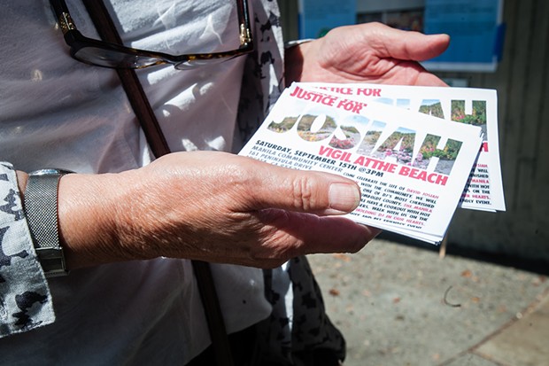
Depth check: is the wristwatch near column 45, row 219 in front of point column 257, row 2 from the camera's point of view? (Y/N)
Y.

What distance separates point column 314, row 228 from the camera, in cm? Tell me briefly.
I'd say 47.4 centimetres.

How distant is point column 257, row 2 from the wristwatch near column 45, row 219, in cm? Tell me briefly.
23.4 centimetres or so.

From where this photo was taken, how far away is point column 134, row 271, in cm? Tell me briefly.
Roughly 49.9 centimetres from the viewpoint.

